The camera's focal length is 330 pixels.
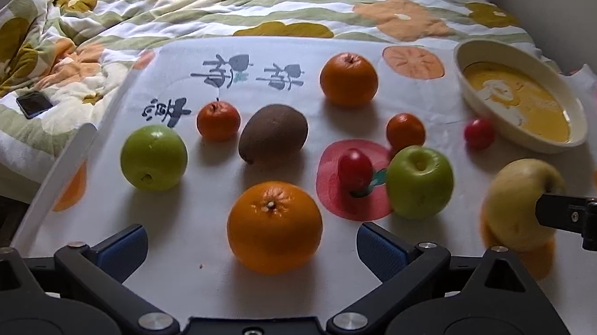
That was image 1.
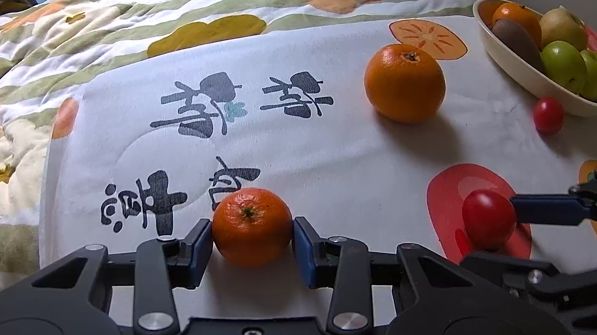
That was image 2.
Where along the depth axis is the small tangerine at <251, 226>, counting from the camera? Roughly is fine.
14 cm.
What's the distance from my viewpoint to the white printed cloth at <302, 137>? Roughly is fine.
21 cm.
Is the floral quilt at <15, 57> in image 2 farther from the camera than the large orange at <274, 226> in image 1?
Yes.
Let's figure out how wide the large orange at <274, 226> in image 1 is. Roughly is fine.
6 cm.
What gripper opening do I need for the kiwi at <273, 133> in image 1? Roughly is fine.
6 cm.
